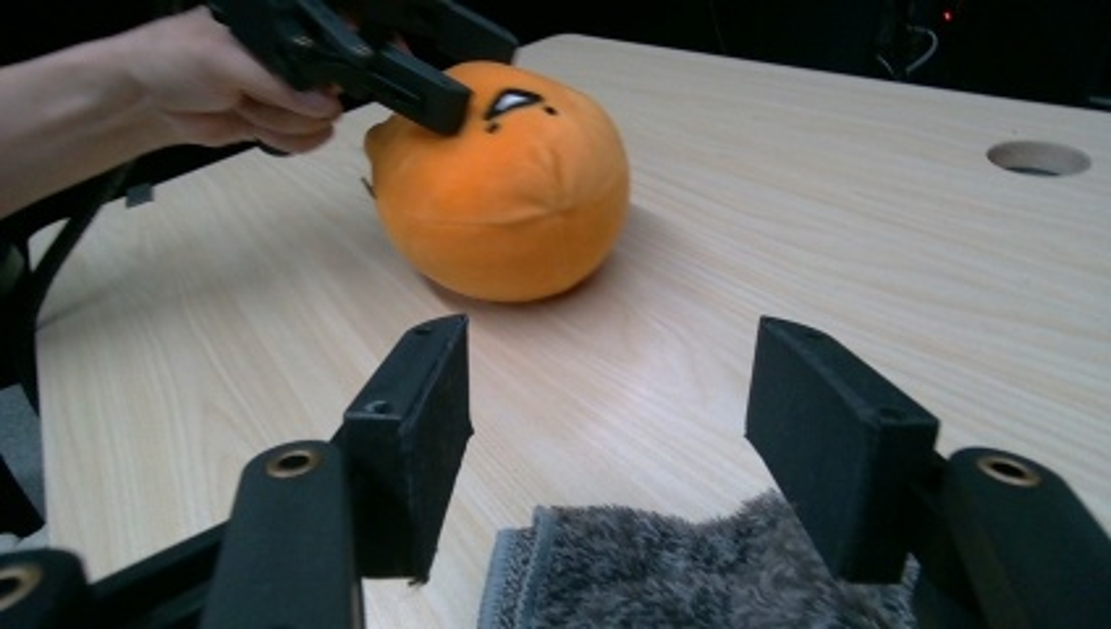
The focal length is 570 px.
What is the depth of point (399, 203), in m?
0.263
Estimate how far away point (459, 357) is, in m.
0.094
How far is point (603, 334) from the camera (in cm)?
27.3
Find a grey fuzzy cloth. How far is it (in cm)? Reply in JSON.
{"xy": [611, 567], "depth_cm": 15.4}
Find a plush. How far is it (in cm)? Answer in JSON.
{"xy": [499, 195], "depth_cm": 24.3}
